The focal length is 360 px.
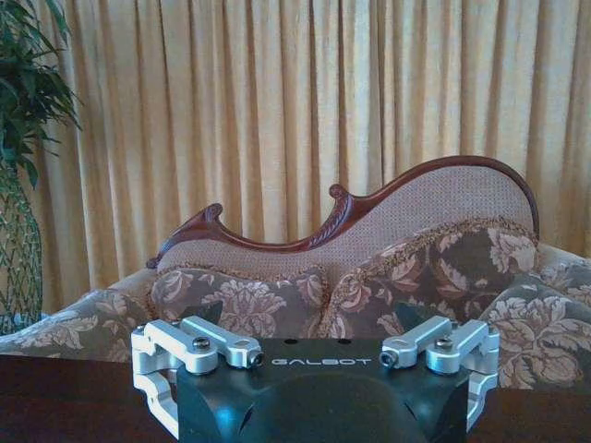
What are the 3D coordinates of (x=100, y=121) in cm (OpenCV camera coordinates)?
(-118.8, -63.3, 223.4)

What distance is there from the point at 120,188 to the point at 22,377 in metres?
2.023

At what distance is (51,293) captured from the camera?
2.463 metres

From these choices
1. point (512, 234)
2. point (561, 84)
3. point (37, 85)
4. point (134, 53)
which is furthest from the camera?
point (134, 53)

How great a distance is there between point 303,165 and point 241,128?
42.3cm

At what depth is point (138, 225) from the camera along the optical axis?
232.0 centimetres

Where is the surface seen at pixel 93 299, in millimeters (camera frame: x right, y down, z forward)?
(-722, 279, 1312)

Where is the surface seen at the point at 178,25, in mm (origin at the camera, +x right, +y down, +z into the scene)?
(-652, -1146, 2080)

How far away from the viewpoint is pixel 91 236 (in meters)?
2.309

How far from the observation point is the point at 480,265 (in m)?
1.219

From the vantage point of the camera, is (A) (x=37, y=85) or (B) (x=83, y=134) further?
(B) (x=83, y=134)

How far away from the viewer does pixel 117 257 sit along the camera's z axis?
233.0 cm

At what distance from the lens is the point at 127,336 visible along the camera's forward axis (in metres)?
1.245

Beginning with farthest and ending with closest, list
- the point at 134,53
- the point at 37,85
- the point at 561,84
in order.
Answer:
1. the point at 134,53
2. the point at 561,84
3. the point at 37,85

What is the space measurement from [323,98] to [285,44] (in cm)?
37.1

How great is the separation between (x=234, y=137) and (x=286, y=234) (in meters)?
0.654

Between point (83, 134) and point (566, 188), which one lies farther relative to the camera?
point (83, 134)

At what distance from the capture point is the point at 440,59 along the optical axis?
1.941m

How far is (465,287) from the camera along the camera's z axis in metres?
1.224

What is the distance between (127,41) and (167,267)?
1.444m

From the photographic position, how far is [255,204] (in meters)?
2.186

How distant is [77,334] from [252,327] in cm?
57.7

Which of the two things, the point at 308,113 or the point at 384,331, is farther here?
the point at 308,113
